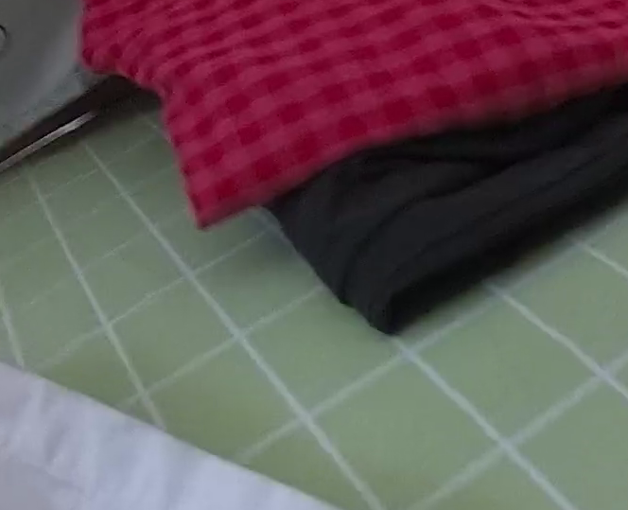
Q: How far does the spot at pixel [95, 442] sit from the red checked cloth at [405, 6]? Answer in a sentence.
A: distance from the red checked cloth at [405, 6] to the spot at pixel [95, 442] is roughly 0.179m
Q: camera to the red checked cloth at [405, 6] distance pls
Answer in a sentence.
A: The photo places the red checked cloth at [405, 6] at a depth of 0.242m.
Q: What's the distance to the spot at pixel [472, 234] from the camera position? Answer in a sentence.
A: The scene depth at the spot at pixel [472, 234] is 0.219m.
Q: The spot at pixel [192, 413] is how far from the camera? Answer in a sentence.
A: The camera sees the spot at pixel [192, 413] at a depth of 0.206m.
